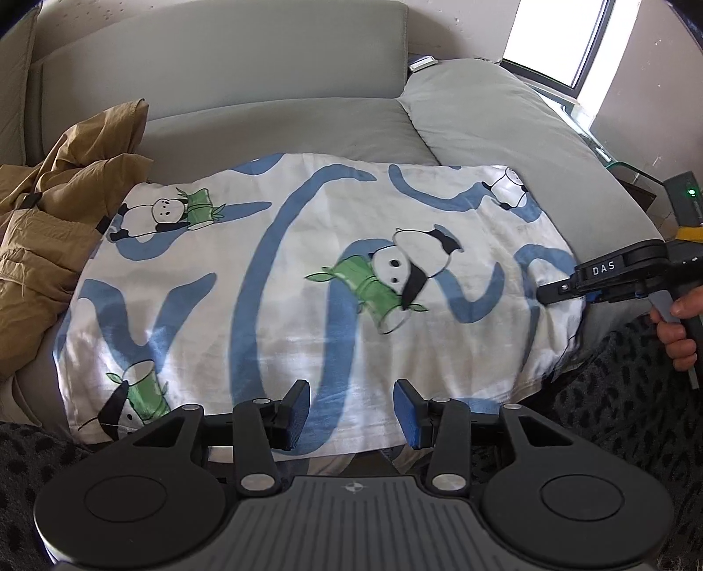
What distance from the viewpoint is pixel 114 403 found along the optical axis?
165 millimetres

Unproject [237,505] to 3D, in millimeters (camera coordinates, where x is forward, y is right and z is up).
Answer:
(52, -23, -38)

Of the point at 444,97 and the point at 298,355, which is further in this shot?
the point at 444,97

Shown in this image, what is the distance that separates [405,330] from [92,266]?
253 millimetres

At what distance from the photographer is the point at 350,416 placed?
0.183 m

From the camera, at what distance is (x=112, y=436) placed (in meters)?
0.162

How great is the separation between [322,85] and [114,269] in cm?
55.4

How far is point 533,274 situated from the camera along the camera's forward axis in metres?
0.271

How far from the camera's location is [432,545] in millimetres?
43

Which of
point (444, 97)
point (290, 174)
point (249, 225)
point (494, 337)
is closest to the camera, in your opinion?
point (494, 337)

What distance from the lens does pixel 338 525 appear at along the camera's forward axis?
4.8 cm

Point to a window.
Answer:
[566,39]

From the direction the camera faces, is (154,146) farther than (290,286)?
Yes

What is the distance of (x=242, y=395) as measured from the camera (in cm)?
17.8

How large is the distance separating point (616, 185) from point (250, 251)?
0.499 metres

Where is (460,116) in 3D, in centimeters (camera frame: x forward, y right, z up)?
(46.1, 17.6, 32.4)

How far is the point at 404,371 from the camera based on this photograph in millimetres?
197

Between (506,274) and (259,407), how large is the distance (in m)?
0.235

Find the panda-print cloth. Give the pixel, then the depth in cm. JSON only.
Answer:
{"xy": [307, 281], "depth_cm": 22.3}
